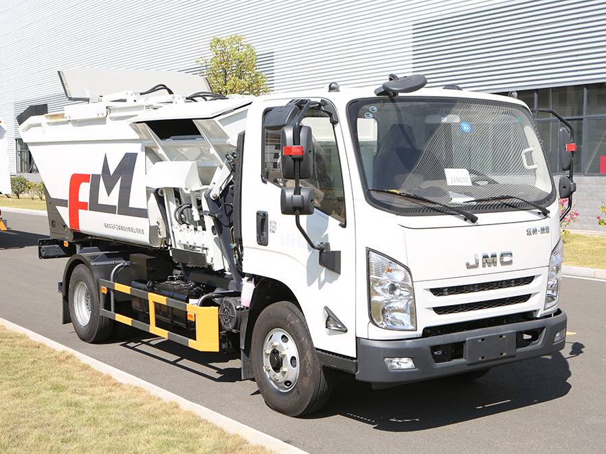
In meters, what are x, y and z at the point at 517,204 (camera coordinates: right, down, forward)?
(1.58, -0.17, 5.22)

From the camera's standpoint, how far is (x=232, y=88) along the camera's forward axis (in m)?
22.7

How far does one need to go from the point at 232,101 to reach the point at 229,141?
399mm

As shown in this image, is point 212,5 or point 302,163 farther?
point 212,5

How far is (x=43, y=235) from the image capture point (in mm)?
20022

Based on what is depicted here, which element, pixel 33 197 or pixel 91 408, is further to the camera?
pixel 33 197

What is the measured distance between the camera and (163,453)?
4.47m

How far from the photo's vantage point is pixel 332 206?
491 centimetres

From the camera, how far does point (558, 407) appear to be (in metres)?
5.62

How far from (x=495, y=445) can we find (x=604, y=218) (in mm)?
14888

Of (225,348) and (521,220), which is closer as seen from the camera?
(521,220)

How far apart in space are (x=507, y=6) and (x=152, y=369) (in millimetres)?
17052

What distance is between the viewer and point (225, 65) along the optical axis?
2324 centimetres

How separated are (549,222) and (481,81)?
1674 centimetres

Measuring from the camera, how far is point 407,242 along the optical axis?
15.3 ft

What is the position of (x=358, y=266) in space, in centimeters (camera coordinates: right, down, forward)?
(37, 26, 471)

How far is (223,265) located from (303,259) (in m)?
1.50

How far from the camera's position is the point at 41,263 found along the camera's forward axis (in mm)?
14459

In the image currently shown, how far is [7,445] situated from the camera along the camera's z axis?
4.61 meters

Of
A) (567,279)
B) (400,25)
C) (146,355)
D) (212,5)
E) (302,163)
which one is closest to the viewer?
(302,163)

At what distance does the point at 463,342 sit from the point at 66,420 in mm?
2868

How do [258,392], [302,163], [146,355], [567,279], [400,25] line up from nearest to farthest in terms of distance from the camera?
[302,163] → [258,392] → [146,355] → [567,279] → [400,25]

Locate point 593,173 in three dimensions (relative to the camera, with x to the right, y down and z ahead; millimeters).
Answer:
(7890, -1463, 19316)
